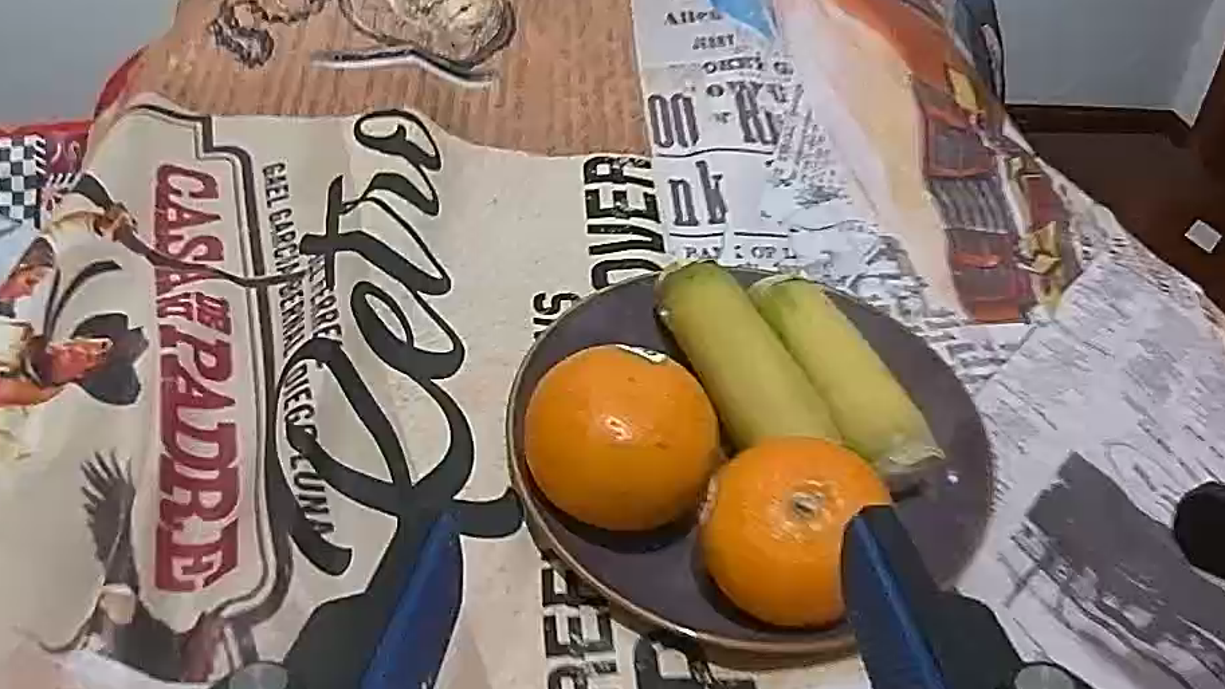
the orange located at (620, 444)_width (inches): 2.6
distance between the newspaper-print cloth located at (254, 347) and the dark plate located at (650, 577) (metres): 0.206
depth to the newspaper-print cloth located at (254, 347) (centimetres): 34.2
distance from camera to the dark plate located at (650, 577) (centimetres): 27.4
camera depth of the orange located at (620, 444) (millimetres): 263
